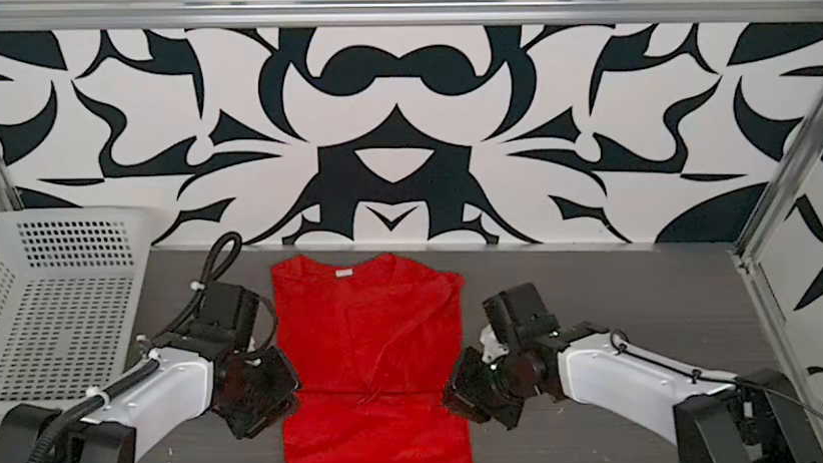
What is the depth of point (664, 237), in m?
1.265
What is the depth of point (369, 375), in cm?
106.5
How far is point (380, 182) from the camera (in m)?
1.183
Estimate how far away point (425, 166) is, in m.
1.161
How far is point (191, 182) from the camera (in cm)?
118.3
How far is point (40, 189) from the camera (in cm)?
120.7
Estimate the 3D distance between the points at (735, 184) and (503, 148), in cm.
37.5
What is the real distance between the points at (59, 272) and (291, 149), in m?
0.411
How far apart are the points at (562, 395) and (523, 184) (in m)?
0.534
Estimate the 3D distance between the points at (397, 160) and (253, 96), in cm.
23.7
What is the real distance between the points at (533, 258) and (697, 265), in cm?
26.5
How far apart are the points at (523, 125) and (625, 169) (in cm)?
19.1
